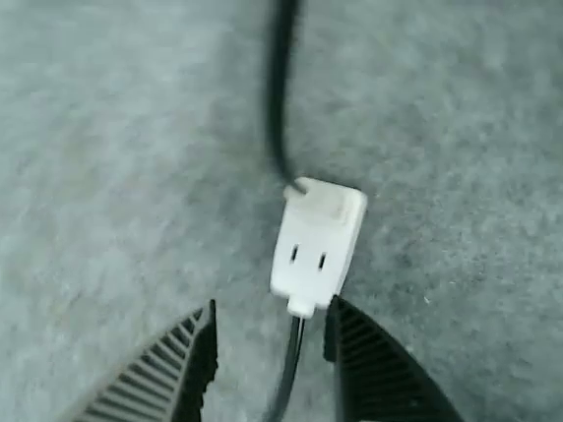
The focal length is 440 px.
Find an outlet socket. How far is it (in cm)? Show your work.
Pixel: (318, 251)
Edges: (297, 316), (329, 183)
Span in the image = sqrt((329 - 297)^2 + (316 - 183)^2) = 137 px
Physical span ≈ 5.9 cm
Distance = focal length * physical span / span in the image = 440 * 5.9 / 137 = 18.9 cm
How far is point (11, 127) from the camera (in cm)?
28.8
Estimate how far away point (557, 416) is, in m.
0.174
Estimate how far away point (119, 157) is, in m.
0.256
